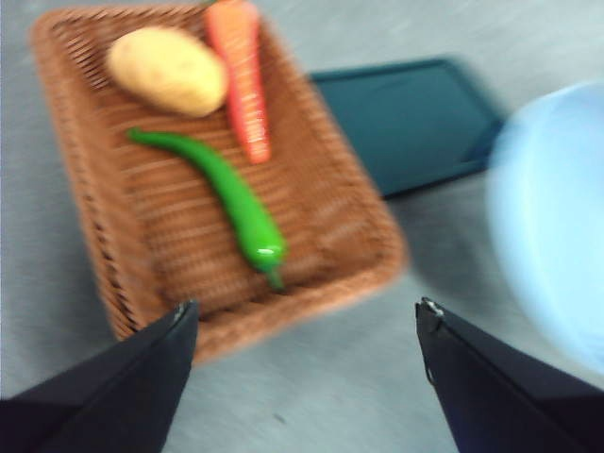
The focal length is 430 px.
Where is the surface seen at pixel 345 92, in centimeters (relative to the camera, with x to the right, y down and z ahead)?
(4.1, -14.9, 47.3)

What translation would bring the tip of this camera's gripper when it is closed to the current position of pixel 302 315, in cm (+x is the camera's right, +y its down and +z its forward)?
(-0.4, 2.9, 13.9)

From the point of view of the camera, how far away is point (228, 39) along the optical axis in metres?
0.374

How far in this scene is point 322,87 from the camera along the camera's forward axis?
46.7 cm

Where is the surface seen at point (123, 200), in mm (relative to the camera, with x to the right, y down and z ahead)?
(-136, -20, 316)

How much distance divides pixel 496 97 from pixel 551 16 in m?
0.292

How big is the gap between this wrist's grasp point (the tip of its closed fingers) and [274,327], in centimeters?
13.6

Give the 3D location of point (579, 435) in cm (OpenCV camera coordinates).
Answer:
(4.2, 3.2, 6.6)

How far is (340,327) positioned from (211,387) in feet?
0.343

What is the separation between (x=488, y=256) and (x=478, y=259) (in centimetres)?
1.3

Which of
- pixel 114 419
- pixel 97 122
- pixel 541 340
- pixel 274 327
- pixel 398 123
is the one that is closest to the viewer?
pixel 114 419

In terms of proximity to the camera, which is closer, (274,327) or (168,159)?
(274,327)

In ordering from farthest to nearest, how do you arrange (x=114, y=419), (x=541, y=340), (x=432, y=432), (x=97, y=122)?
1. (x=541, y=340)
2. (x=97, y=122)
3. (x=432, y=432)
4. (x=114, y=419)

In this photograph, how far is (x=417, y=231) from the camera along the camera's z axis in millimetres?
399

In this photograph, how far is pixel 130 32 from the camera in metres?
0.380

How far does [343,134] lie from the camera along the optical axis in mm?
439

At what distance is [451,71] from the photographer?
0.543 m

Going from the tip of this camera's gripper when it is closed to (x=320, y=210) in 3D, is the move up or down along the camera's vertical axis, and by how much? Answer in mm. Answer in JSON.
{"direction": "up", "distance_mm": 40}

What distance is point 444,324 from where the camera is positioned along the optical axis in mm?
111

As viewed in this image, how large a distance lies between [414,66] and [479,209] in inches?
8.17

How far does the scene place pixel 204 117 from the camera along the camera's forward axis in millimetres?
394

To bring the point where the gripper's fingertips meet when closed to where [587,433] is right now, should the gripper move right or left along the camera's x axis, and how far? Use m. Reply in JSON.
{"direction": "right", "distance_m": 0.042}

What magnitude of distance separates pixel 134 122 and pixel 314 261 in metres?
0.200

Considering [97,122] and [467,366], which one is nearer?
[467,366]

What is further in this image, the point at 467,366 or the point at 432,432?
the point at 432,432

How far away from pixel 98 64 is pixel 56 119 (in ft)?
0.345

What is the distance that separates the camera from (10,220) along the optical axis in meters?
0.315
